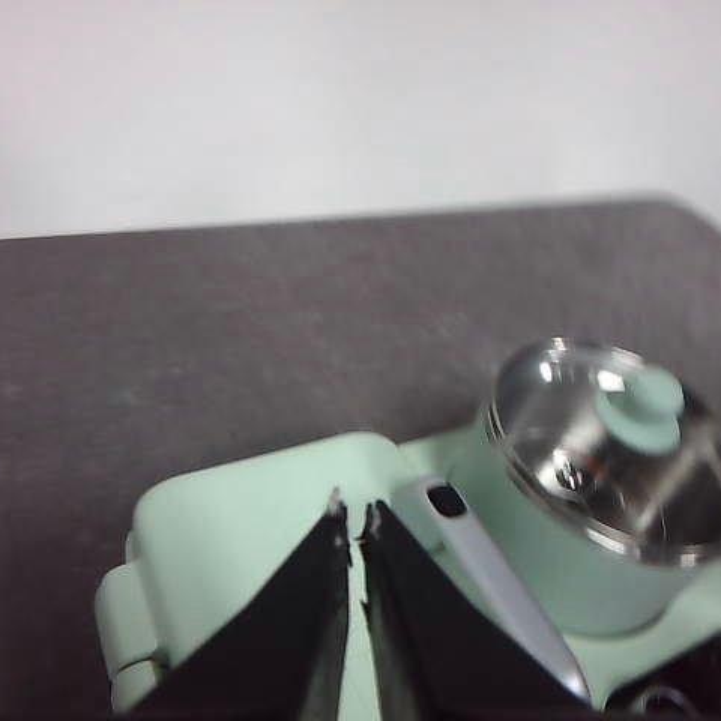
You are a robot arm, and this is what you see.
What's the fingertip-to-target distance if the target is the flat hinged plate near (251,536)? 250 mm, roughly.
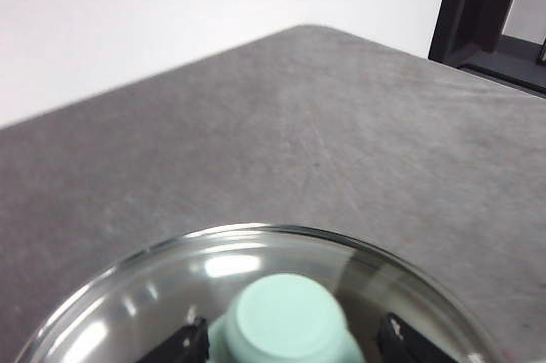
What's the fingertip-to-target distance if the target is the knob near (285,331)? 12 mm, roughly.
